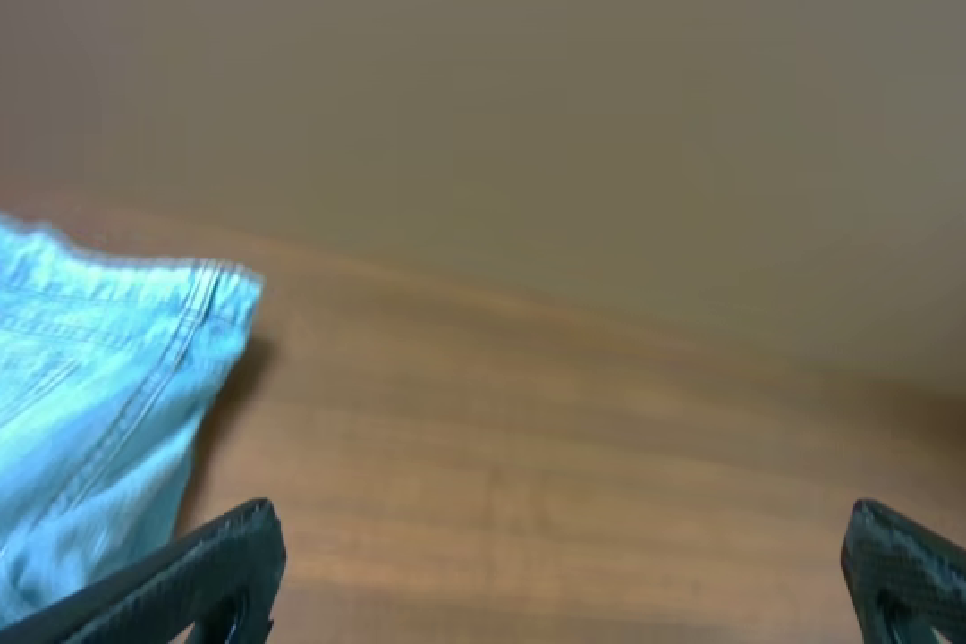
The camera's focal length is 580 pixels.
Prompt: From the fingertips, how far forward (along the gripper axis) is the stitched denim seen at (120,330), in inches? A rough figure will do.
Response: Something like 9 inches.

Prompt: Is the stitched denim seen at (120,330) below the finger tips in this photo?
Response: No.

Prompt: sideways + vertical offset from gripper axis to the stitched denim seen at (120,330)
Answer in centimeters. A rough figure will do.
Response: The gripper should go 26 centimeters left and 8 centimeters down.

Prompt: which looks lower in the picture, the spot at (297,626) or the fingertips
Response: In the picture, the spot at (297,626) appears lower than the fingertips.

